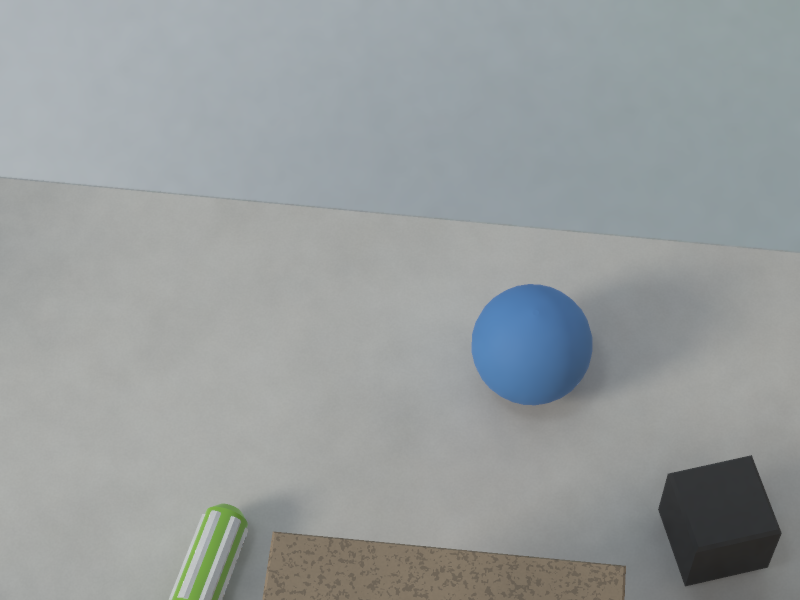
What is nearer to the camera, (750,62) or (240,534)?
(240,534)

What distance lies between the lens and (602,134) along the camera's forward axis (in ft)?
5.317

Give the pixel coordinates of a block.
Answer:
[718, 520]

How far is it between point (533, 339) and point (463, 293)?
0.210ft

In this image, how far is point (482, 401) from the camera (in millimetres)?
685

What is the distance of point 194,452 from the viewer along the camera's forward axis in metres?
0.673

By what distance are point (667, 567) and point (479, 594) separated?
0.392 ft

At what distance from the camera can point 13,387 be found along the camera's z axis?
68.7cm

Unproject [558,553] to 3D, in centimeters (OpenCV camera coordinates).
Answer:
(5.4, 8.7, 65.3)

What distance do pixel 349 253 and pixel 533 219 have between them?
86.6cm

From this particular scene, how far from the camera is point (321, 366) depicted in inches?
27.25

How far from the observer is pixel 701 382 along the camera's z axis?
68.9 centimetres

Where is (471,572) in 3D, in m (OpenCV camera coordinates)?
(0.021, 0.080, 0.556)

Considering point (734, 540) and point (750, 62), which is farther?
point (750, 62)

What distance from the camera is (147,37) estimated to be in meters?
1.675

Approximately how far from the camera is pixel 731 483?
634 millimetres

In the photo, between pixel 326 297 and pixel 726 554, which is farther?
pixel 326 297

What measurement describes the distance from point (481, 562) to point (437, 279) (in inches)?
6.95
